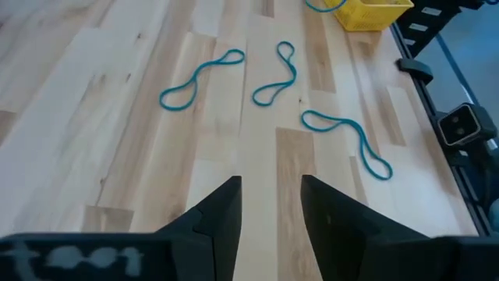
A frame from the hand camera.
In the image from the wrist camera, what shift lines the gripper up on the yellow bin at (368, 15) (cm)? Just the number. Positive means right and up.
[18.2, 11.3]
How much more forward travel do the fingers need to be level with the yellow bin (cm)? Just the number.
36.6
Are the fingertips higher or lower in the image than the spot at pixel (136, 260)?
higher
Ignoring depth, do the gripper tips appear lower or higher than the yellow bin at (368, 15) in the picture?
lower
